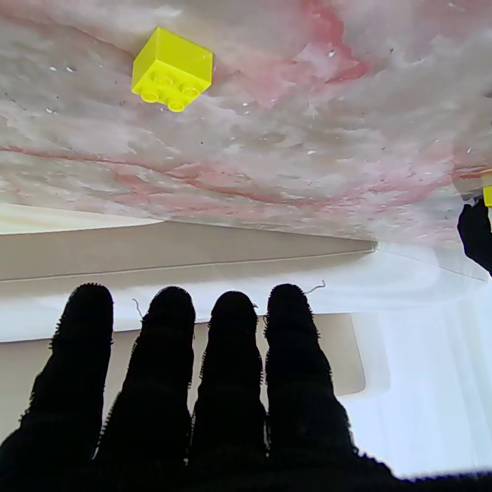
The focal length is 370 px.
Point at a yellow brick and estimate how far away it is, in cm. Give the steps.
Location: (171, 77)
Endpoints: (136, 56), (206, 89)
Apparent size = sqrt((206 - 136)**2 + (89 - 56)**2) = 77 px
Physical size ~ 4.0 cm
Depth = focal length * physical size / apparent size = 370 * 4.0 / 77 = 19.2 cm
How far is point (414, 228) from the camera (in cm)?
55.1
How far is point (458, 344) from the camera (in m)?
0.68
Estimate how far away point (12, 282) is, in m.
0.45
